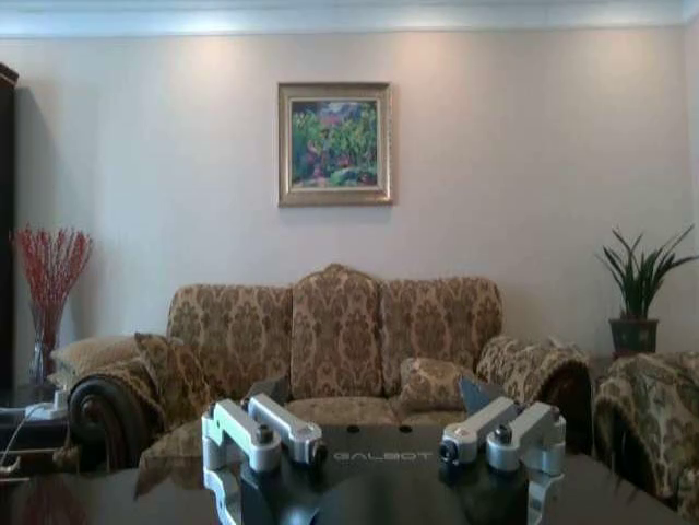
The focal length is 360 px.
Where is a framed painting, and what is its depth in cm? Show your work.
Pixel: (334, 143)
Edges: (279, 144), (392, 144)
Apparent span = 392 - 279 = 113 px
True span: about 79.9 cm
Depth = focal length * true span / apparent span = 360 * 79.9 / 113 = 254.5 cm
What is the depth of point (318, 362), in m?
2.078
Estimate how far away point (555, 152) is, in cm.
254.5
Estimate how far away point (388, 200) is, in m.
2.505
